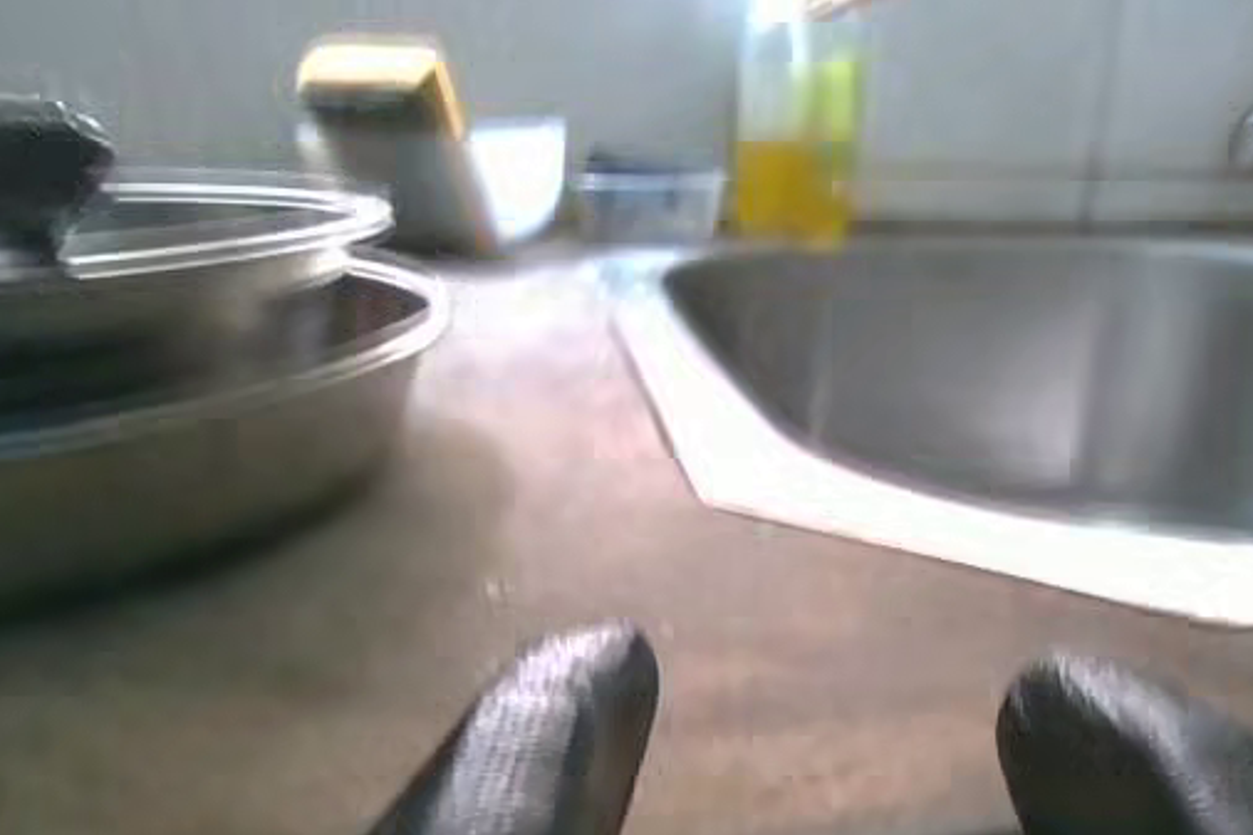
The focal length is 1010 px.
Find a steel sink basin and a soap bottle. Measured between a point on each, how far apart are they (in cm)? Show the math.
Steel sink basin: at (1207, 429), depth ≈ 64.8 cm
Soap bottle: at (798, 95), depth ≈ 56.1 cm
Difference across the image ≈ 32.0 cm
Depth difference = 64.8 - 56.1 = 8.7 cm
Distance = sqrt(difference across the image^2 + depth difference^2) = sqrt(32.0^2 + 8.7^2) = 33.2 cm
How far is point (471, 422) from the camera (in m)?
0.259
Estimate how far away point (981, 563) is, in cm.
18.2
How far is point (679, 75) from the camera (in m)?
0.600
